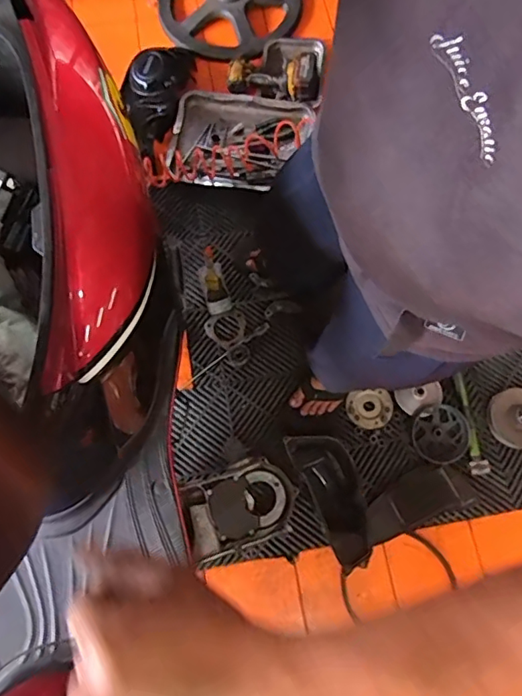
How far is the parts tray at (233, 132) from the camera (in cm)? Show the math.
Opposite edges: (175, 119), (311, 132)
Physical size ≈ 38.5 cm
Apparent size = sqrt((311 - 175)^2 + (132 - 119)^2) = 137 px
Focal length ≈ 530 px
Depth = focal length * physical size / apparent size = 530 * 38.5 / 137 = 148.9 cm
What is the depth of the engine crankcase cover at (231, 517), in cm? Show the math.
Opposite edges: (187, 531), (296, 487)
Physical size ≈ 26.0 cm
Apparent size = sqrt((296 - 187)^2 + (531 - 487)^2) = 118 px
Depth = focal length * physical size / apparent size = 530 * 26.0 / 118 = 116.8 cm
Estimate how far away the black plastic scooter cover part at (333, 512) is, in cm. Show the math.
Opposite edges: (301, 436), (363, 565)
Physical size ≈ 31.3 cm
Apparent size = sqrt((363 - 301)^2 + (565 - 436)^2) = 143 px
Depth = focal length * physical size / apparent size = 530 * 31.3 / 143 = 116.0 cm
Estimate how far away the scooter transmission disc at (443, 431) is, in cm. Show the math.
Opposite edges: (442, 403), (442, 465)
Physical size ≈ 14.4 cm
Apparent size = 465 - 403 = 62 px
Depth = focal length * physical size / apparent size = 530 * 14.4 / 62 = 123.1 cm
